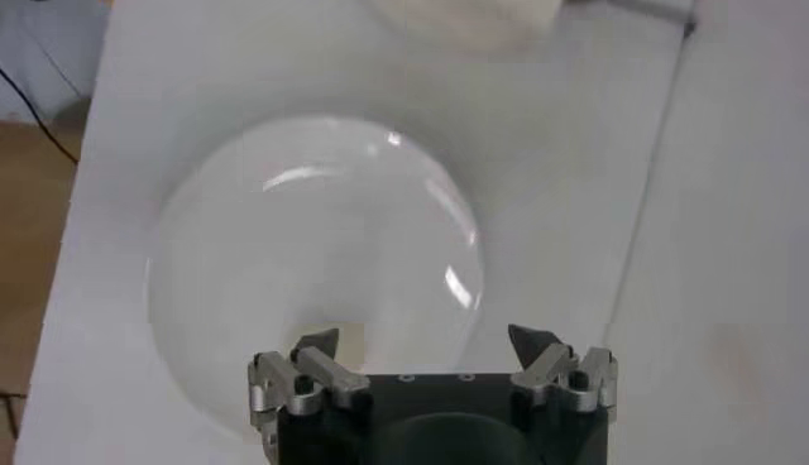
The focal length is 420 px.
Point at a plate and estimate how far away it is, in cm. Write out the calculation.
Pixel: (316, 239)
Opposite edges: (150, 311), (470, 211)
Size in pixels = √((470 − 150)² + (311 − 211)²) = 335 px
Physical size ≈ 30.6 cm
Depth = focal length × physical size ÷ size in pixels = 420 × 30.6 ÷ 335 = 38.4 cm
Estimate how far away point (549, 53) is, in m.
0.460
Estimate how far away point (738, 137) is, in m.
0.452
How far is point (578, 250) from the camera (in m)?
0.498
